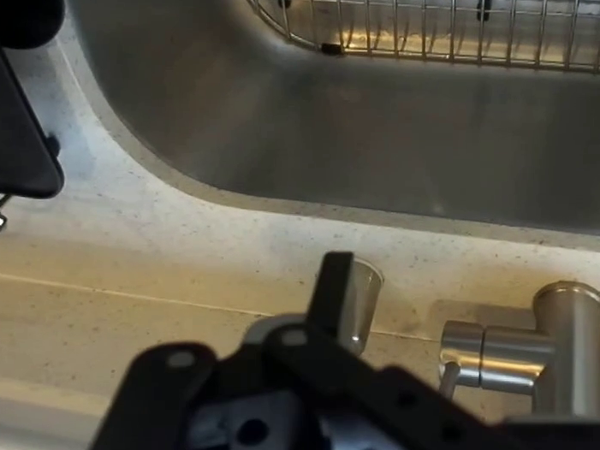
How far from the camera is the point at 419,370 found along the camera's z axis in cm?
51.1

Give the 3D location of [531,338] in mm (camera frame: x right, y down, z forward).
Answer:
(157, 78, 410)

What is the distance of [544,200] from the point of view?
1.480 feet

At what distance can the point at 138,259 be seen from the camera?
1.895ft

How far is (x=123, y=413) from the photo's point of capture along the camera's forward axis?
100 millimetres

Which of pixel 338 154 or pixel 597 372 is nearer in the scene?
pixel 597 372

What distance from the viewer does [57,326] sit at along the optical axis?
0.605 m

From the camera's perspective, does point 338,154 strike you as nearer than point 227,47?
Yes

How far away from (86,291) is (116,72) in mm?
232

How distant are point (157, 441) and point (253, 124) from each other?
484 mm

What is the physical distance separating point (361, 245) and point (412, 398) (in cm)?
38.9

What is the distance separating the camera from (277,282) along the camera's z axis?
54.1 cm

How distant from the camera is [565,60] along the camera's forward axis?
549mm

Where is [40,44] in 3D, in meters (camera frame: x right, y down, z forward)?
(-0.158, -0.112, 0.417)

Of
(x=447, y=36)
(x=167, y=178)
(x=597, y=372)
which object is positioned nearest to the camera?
(x=597, y=372)

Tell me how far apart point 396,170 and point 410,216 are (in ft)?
0.183

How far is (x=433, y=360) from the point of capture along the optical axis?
51.5cm

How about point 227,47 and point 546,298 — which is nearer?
point 546,298

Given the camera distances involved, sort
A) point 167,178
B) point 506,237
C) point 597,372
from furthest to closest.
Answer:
point 167,178, point 506,237, point 597,372

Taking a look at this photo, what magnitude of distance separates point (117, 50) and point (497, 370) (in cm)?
35.9

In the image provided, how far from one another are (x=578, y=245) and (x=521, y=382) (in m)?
0.103

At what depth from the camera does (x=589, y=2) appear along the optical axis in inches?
20.34

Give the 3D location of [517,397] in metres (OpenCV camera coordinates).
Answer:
(0.167, 0.133, 0.468)
